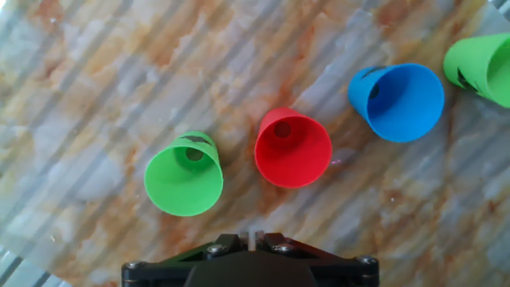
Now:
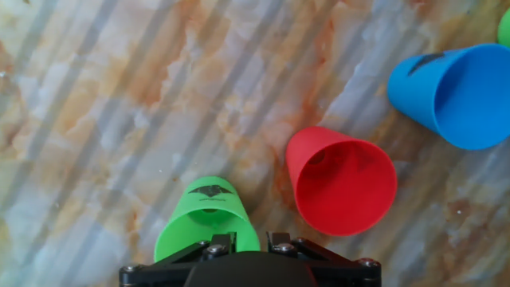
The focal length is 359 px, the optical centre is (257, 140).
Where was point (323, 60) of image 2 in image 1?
[302, 56]
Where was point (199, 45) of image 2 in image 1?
[207, 26]
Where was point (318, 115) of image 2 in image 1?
[291, 99]
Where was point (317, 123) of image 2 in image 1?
[289, 106]
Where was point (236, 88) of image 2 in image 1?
[230, 66]
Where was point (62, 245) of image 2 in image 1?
[72, 164]
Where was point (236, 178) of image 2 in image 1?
[218, 137]
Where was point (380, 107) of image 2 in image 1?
[341, 102]
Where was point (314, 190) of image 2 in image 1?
[276, 156]
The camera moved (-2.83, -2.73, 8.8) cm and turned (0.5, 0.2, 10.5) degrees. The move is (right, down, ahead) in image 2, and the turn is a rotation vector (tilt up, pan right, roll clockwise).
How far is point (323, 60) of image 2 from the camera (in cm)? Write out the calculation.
Same point in image 1: (302, 56)
Lens distortion: small
Without the rotation = (302, 56) rotated by (-0.5, -0.2, -10.5) degrees = (285, 53)
Parallax in x = 285 - 323 = -38 px
Pixels from centre = 285 - 257 = 28 px
Depth = (focal length * move right - pixels from centre * move ahead) / parallax = (359 * (-2.83) - 28 * 8.8) / (-38) = (-1015.97 - 246.4) / (-38) = -1262.37 / (-38) = 33.2 cm
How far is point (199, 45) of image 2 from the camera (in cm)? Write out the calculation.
Same point in image 1: (207, 26)
Lens distortion: small
Without the rotation = (207, 26) rotated by (-0.5, -0.2, -10.5) degrees = (186, 40)
Parallax in x = 186 - 199 = -13 px
Pixels from centre = 186 - 257 = -71 px
Depth = (focal length * move right - pixels from centre * move ahead) / parallax = (359 * (-2.83) - (-71) * 8.8) / (-13) = (-1015.97 - (-624.8)) / (-13) = -391.17 / (-13) = 30.1 cm
